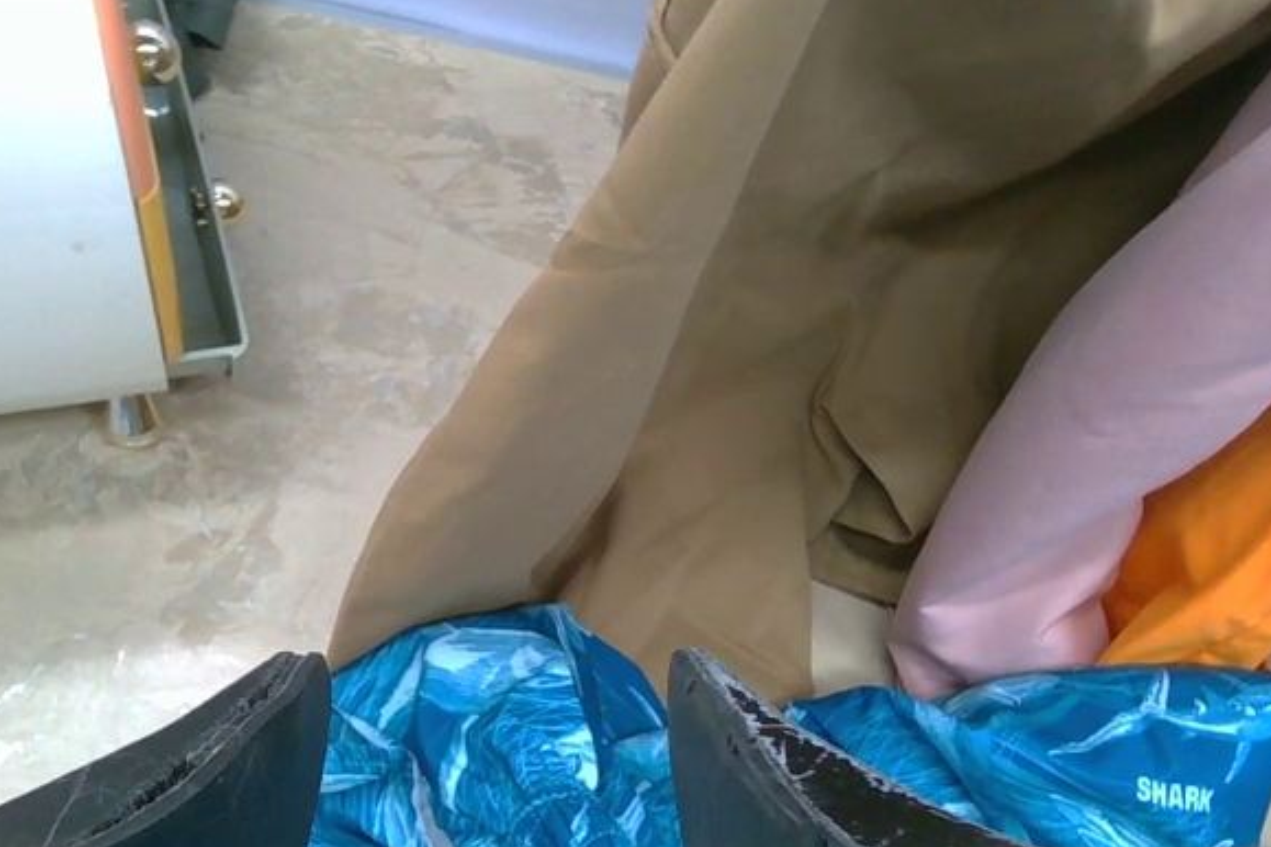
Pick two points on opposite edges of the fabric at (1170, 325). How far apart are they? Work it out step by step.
Real size: about 5.9 cm
Opposite edges: (1104, 269), (1267, 406)
Size in pixels = sqrt((1267 - 1104)^2 + (406 - 269)^2) = 213 px
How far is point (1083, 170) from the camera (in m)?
0.380
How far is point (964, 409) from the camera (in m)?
0.426
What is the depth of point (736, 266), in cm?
36.5
